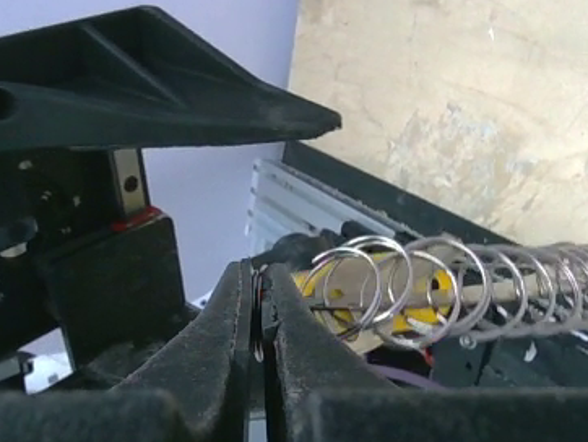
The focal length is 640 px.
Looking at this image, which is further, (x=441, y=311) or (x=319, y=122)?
(x=441, y=311)

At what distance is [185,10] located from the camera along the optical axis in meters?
0.676

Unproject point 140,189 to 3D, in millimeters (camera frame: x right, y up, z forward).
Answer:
(-54, 11, 221)

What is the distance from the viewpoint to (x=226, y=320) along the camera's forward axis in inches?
4.19

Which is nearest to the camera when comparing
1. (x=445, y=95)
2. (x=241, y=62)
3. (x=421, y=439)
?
(x=421, y=439)

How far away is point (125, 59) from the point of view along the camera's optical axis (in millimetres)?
173

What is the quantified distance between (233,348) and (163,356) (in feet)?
0.034

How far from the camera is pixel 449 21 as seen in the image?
0.520 metres

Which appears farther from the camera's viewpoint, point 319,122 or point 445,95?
point 445,95

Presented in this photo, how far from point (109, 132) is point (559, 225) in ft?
1.208

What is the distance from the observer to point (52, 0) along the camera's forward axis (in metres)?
0.608

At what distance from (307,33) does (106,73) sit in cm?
55.0

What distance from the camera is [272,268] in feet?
0.460

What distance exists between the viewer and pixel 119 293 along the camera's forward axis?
219 mm

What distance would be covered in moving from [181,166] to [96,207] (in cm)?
53.7

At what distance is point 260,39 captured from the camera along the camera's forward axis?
728mm

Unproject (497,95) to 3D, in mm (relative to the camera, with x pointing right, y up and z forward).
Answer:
(153, 95, 483)

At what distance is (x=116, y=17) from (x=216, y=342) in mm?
127

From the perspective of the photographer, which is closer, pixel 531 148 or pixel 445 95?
pixel 531 148

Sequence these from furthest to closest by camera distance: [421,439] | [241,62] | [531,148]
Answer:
[241,62]
[531,148]
[421,439]

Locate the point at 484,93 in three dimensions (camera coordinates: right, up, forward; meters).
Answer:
(0.146, 0.098, 0.494)

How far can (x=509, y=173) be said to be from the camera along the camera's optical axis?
47.8cm

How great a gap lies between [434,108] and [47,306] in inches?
15.95
